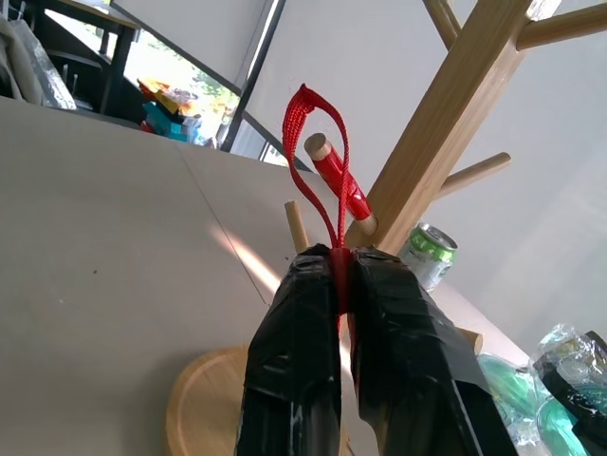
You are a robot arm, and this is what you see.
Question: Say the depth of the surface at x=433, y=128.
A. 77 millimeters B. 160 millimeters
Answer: B. 160 millimeters

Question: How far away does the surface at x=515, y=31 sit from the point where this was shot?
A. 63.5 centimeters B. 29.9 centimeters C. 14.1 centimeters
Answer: C. 14.1 centimeters

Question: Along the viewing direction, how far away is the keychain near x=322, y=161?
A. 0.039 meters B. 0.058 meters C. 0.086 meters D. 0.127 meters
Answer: D. 0.127 meters

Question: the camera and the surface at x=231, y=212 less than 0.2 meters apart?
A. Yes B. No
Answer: B. No

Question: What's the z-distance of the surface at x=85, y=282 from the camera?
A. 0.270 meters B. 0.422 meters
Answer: A. 0.270 meters

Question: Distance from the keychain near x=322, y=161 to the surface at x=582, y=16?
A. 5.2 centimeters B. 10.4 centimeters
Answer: B. 10.4 centimeters

